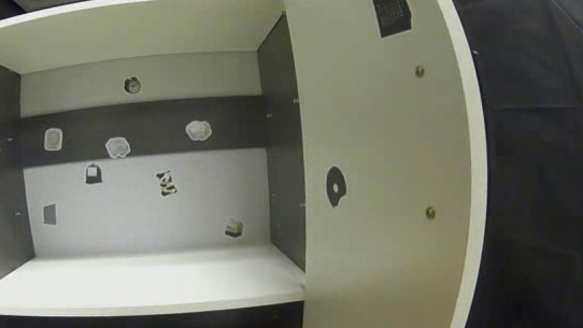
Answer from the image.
1. So how far is the spot at column 254, row 67 from the spot at column 64, row 270?
A) 96.2 cm
B) 55.3 cm
B
2. What's the depth to the spot at column 203, row 150?
A) 62.4 cm
B) 104.8 cm
A
3. What's the depth of the spot at column 254, row 67 in this frame?
A) 110.6 cm
B) 65.7 cm
B
4. Find the distance between the spot at column 215, row 22 and the camera.
A) 94.2 cm
B) 49.0 cm
C) 347.5 cm
D) 180.9 cm
B
5. What distance is the spot at column 196, row 90 from the camera at?
A) 62.2 cm
B) 35.3 cm
A
6. Which is the closer of the two, the spot at column 344, row 156 or the spot at column 64, row 270?
A) the spot at column 344, row 156
B) the spot at column 64, row 270
A
